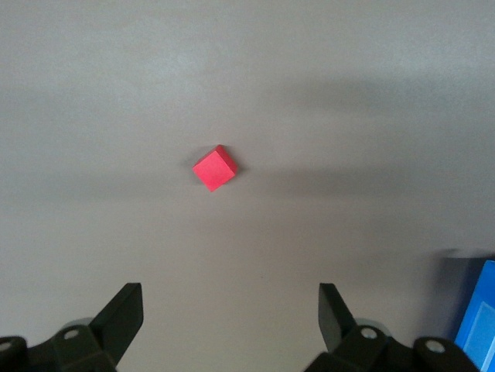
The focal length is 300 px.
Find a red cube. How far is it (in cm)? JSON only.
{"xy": [214, 169], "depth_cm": 32.1}
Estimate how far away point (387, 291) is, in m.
0.391
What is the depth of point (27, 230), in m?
0.391
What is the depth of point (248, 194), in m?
0.360
